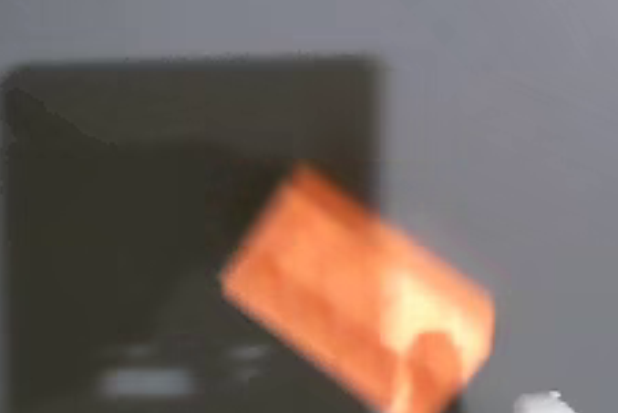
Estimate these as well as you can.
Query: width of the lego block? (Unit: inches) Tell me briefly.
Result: In reality, the lego block is 0.9 inches wide.
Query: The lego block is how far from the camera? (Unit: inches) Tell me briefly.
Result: The lego block has a depth from the camera of 5.1 inches.
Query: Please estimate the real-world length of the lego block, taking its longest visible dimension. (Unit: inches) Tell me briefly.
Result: The overall length of the lego block works out to 1.4 inches.
